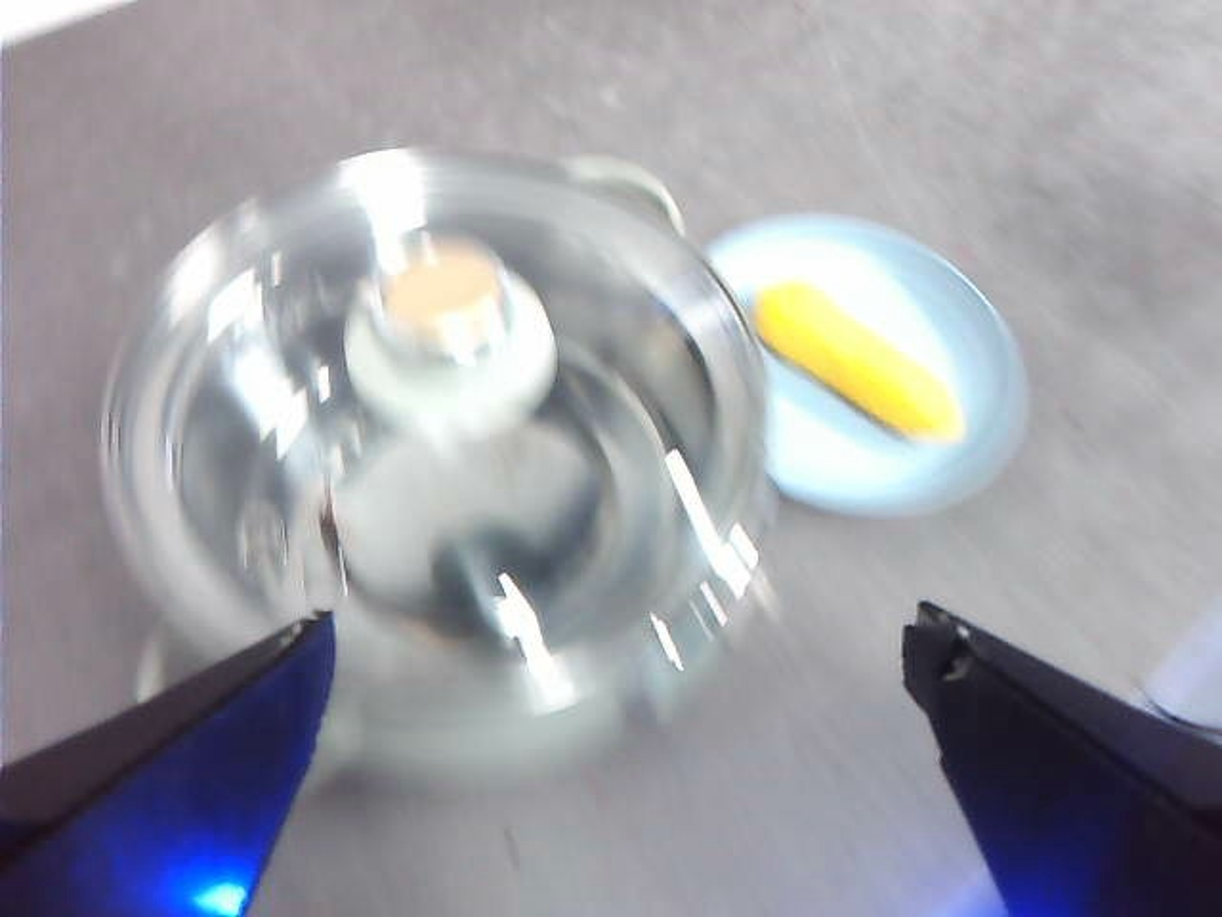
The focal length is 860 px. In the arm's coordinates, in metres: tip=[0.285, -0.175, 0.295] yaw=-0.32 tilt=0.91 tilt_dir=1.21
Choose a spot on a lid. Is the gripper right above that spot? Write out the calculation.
Lid: pixel (438, 383)
Spot straight below the gripper: (592, 870)
Offset right in the image ≈ -0.057 m
Offset up in the image ≈ 0.128 m
Image right, in the arm's axes = (cos(yaw), sin(yaw)) = (cos(-0.32), sin(-0.32)) = (0.949, -0.315)
Image up, in the arm's axes = (-sin(yaw), cos(yaw)) = (0.315, 0.949)
Move = offset right × image right + offset up × image up = -0.057 × (0.949, -0.315) + 0.128 × (0.315, 0.949) = (-0.014, 0.139) m
New position = tip + move = (0.285, -0.175) + (-0.014, 0.139) = (0.271, -0.036) m
Length of the move = √((-0.014)² + 0.139²) = 0.140 m
Lined up (within 0.02 m)? 0.140 ≥ 0.02, so no
